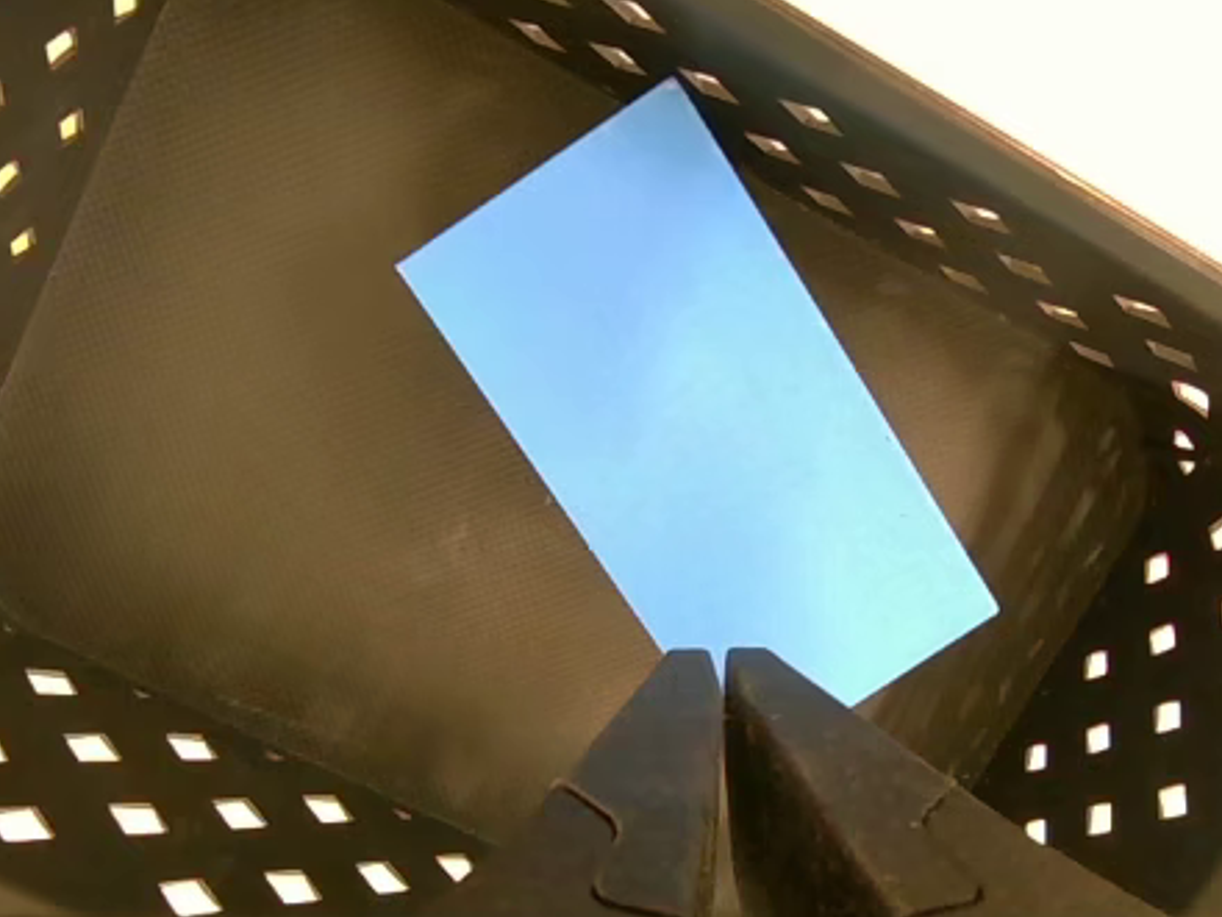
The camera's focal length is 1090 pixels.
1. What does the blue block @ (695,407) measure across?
4.6 centimetres
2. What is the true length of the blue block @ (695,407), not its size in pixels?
9.2 centimetres
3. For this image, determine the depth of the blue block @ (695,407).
15.7 centimetres
